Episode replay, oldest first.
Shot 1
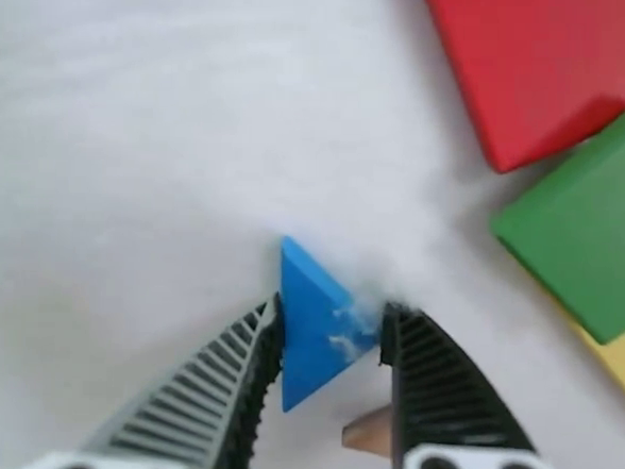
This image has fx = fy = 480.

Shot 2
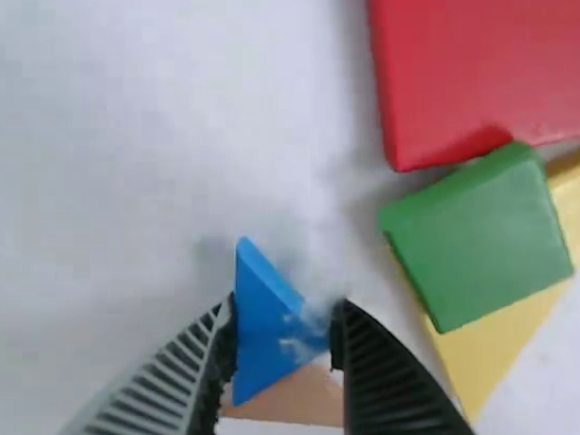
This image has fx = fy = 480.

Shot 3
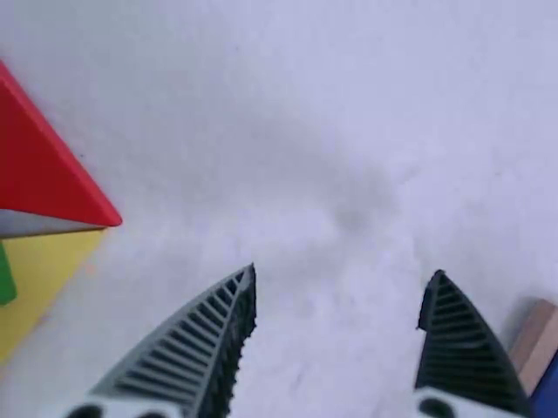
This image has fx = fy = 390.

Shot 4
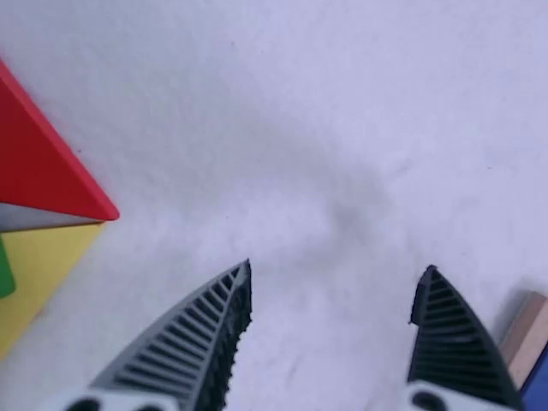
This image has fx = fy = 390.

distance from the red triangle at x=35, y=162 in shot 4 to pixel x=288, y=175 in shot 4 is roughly 0.086 meters
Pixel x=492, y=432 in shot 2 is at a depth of 0.165 meters.
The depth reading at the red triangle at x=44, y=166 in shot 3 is 0.130 meters.
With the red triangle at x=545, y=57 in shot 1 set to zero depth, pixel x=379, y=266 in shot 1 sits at 0.020 meters.
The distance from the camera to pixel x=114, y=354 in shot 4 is 0.151 meters.
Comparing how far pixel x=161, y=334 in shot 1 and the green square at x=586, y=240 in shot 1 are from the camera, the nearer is the green square at x=586, y=240 in shot 1.
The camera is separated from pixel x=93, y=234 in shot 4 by 0.136 meters.
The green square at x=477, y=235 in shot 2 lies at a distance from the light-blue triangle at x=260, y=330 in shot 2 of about 0.055 meters.
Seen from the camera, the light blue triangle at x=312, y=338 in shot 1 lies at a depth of 0.116 meters.
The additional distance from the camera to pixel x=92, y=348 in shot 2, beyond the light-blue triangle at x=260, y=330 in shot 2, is 0.023 meters.
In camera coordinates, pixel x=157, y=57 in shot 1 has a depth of 0.094 meters.
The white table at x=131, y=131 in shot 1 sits 0.101 meters from the camera.
